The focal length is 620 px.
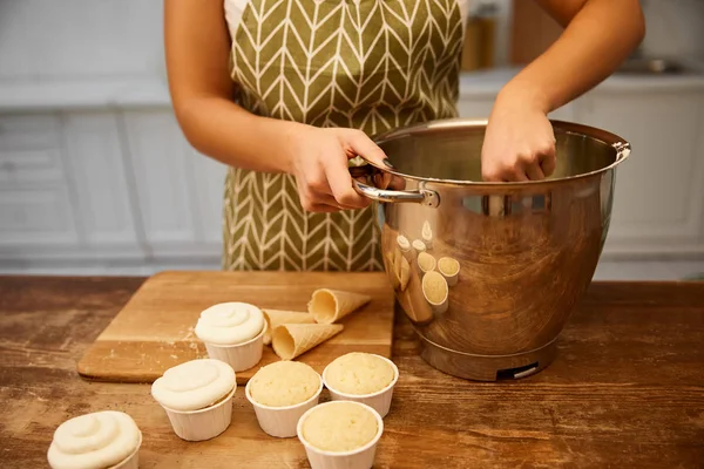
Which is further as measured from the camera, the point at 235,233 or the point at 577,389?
the point at 235,233

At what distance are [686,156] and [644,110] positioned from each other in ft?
0.97

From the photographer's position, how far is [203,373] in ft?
2.63

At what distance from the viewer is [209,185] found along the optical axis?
284 cm

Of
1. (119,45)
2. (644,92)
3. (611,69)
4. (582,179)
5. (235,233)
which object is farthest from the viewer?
(119,45)

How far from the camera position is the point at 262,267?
1.21 meters

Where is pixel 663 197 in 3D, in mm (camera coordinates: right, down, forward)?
(1380, -164, 2748)

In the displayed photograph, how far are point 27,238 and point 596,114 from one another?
2701 millimetres

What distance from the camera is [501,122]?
81cm

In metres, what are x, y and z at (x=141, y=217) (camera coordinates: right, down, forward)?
(-1.00, -0.08, 2.96)

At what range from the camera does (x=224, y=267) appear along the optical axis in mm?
1306

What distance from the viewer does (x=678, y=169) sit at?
2680mm

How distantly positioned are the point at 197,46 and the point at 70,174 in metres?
2.09

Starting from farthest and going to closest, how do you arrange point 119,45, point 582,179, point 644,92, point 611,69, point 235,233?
point 119,45 → point 644,92 → point 235,233 → point 611,69 → point 582,179

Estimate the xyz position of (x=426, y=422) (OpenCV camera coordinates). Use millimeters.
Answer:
(91, 231, 762)

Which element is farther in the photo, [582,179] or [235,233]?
[235,233]

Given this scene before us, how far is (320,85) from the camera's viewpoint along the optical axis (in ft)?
3.47

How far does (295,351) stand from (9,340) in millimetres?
486

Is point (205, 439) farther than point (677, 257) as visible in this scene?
No

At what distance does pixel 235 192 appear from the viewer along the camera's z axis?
1235 millimetres

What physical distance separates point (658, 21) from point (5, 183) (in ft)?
10.6

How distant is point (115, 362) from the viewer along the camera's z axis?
0.91m

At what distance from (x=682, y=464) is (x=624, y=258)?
2.44 m
